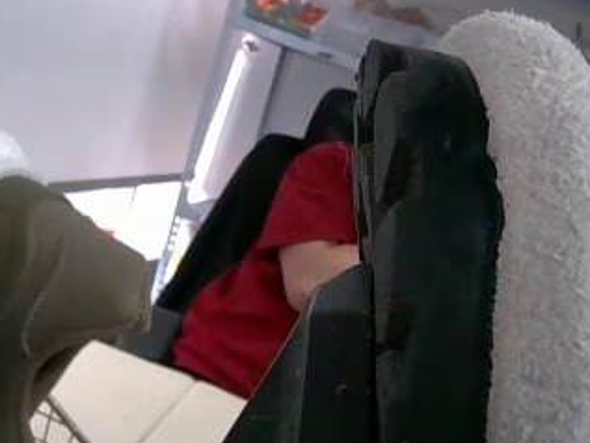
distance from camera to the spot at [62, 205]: 263 millimeters
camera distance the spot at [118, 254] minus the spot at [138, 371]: -508 millimeters
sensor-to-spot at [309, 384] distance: 66 millimeters
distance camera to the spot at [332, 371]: 67 millimeters
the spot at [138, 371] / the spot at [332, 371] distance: 728 millimeters
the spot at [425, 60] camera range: 79 millimeters
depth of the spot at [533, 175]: 62 millimeters
